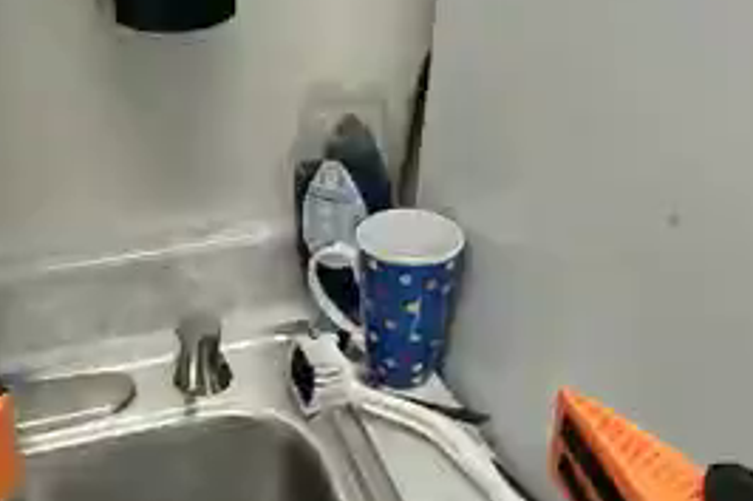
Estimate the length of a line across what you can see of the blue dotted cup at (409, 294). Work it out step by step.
Physical size: about 13.1 cm
Endpoints: (359, 224), (446, 347)
Apparent size = sqrt((446 - 359)^2 + (347 - 224)^2) = 151 px
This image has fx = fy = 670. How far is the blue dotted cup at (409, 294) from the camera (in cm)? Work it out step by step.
Depth = focal length * physical size / apparent size = 670 * 13.1 / 151 = 58.1 cm
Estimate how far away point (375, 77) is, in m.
0.624
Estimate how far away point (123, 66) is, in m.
0.562
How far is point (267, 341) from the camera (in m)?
0.661
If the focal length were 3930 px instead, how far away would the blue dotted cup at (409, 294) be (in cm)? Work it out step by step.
Depth = focal length * physical size / apparent size = 3930 * 13.1 / 151 = 340.9 cm
